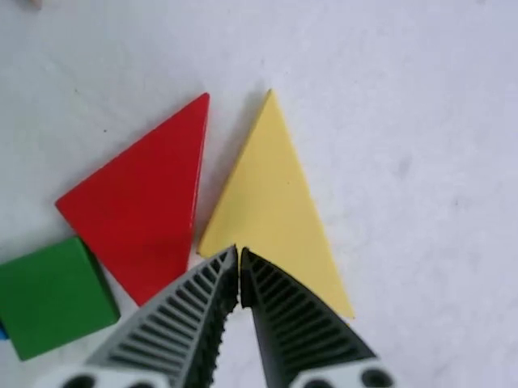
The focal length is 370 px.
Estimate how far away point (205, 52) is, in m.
0.132
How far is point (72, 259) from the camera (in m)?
0.122
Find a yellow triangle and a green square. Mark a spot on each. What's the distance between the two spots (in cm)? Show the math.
Yellow triangle: pixel (271, 218), depth ≈ 13.1 cm
Green square: pixel (48, 295), depth ≈ 12.2 cm
Offset across the image ≈ 7.8 cm
Depth offset = 13.1 - 12.2 = 0.9 cm
Total distance = sqrt(offset across the image^2 + depth offset^2) = sqrt(7.8^2 + 0.9^2) = 7.9 cm
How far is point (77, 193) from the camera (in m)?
0.124
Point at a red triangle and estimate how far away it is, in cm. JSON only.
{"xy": [142, 215], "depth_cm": 12.7}
